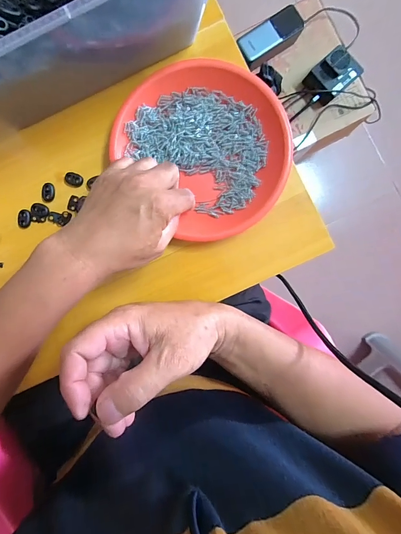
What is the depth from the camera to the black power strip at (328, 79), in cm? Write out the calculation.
Edges: (310, 95), (353, 57)
True size across the line of sight ~ 11.3 cm
Size in the image = sqrt((353 - 310)**2 + (95 - 57)**2) = 57 px
Focal length ~ 290 px
Distance from the camera = focal length * true size / size in the image = 290 * 11.3 / 57 = 57.5 cm
